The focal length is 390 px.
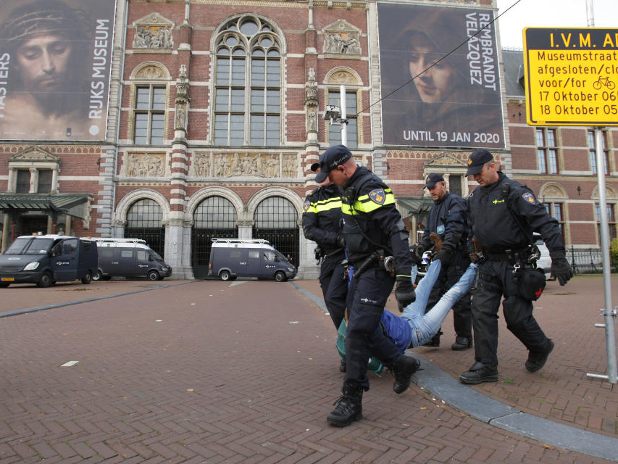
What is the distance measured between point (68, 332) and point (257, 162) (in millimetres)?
16405

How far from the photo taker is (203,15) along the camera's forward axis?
21573 millimetres

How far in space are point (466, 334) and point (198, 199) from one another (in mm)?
17872

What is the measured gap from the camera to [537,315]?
6.70m

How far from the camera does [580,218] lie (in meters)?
23.8

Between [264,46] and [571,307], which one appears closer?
[571,307]

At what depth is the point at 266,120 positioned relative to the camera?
70.8 ft

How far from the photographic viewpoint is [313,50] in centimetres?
2121

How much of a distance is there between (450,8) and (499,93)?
556cm

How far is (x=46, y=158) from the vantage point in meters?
19.2

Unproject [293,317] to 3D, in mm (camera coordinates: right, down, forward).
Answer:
(-281, 1487, 6760)

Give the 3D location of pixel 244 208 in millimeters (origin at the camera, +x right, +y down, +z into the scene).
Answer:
(-3395, -1238, 20299)

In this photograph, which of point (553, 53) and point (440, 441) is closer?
point (440, 441)

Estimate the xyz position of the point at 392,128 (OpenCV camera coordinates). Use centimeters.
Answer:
(441, -548, 2057)

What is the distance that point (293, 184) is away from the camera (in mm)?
20743

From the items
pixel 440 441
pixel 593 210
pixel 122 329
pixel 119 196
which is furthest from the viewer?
pixel 593 210

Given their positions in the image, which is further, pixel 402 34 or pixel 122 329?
pixel 402 34

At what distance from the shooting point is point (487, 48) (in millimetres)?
21462

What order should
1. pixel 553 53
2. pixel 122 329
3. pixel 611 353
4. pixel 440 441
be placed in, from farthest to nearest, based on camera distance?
pixel 122 329 → pixel 553 53 → pixel 611 353 → pixel 440 441

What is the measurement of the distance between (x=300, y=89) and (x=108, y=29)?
34.5 feet

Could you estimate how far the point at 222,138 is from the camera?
2112cm

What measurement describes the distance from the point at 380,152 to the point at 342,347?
1853 centimetres

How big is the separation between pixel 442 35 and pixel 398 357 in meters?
23.0
